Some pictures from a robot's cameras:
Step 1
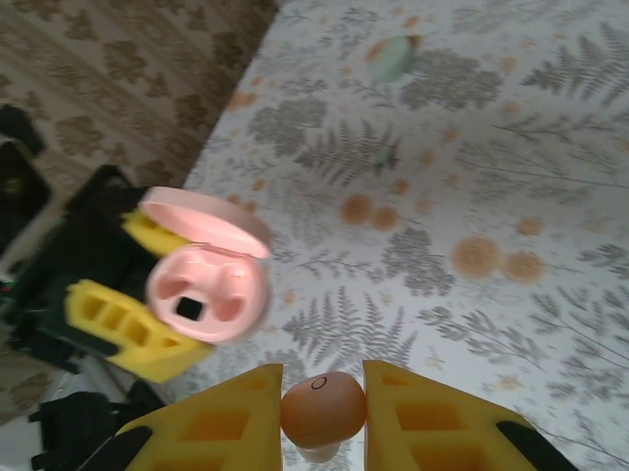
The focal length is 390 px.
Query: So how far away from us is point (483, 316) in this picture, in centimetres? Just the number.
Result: 33.6
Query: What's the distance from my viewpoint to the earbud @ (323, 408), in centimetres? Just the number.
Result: 8.1
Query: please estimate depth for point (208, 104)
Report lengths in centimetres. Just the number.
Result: 74.2
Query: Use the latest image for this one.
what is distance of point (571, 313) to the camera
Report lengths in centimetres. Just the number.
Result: 30.1
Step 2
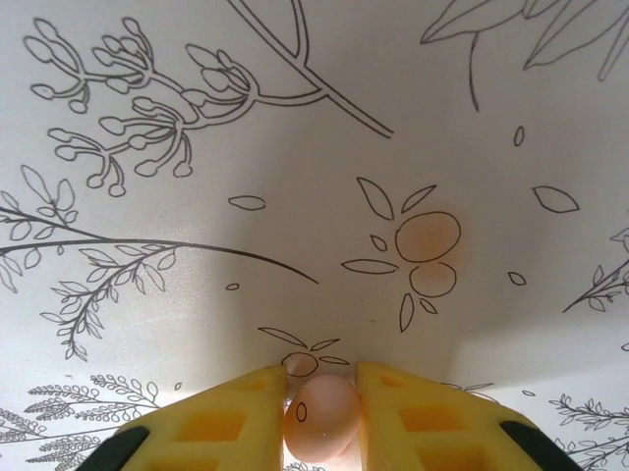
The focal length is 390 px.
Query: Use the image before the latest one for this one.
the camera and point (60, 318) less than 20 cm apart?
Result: yes
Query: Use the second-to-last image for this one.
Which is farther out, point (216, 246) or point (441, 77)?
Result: point (441, 77)
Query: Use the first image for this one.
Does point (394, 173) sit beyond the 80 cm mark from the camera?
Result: no
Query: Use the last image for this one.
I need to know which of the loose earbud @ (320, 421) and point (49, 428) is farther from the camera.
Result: point (49, 428)
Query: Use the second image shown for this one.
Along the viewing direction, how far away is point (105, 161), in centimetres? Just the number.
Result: 7.0
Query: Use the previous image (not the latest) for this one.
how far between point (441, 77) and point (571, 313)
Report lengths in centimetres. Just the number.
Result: 29.7
